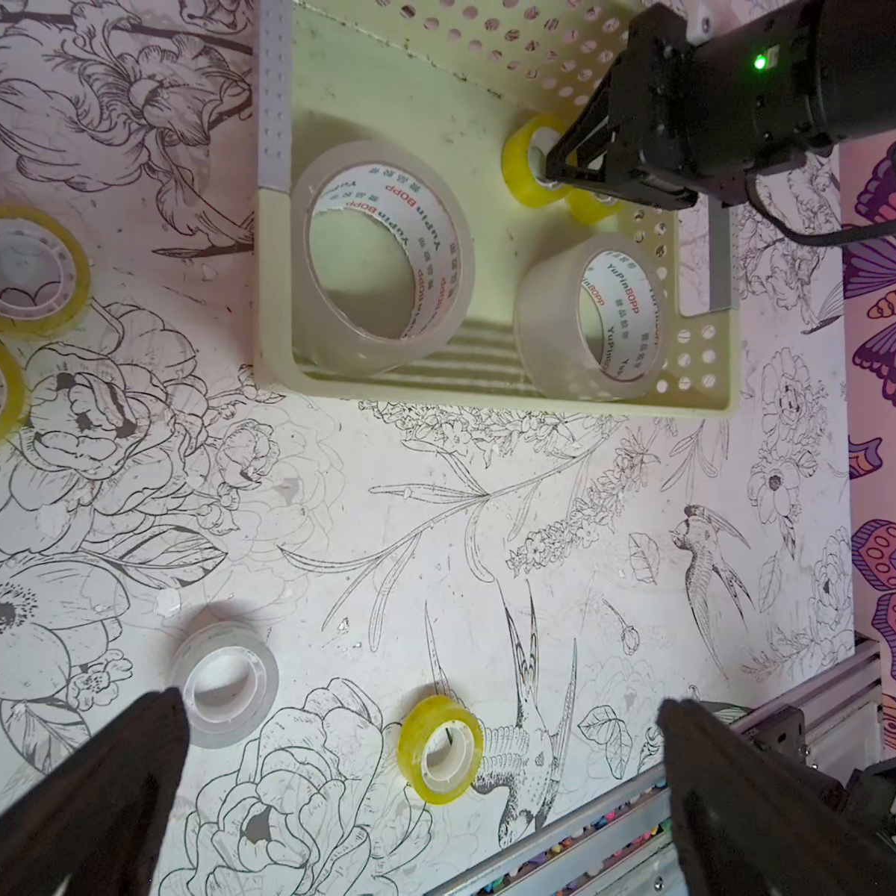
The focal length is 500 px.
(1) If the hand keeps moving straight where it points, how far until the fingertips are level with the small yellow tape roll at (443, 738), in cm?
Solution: 13.0cm
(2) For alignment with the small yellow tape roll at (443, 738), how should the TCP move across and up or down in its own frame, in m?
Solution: right 0.013m, then down 0.197m
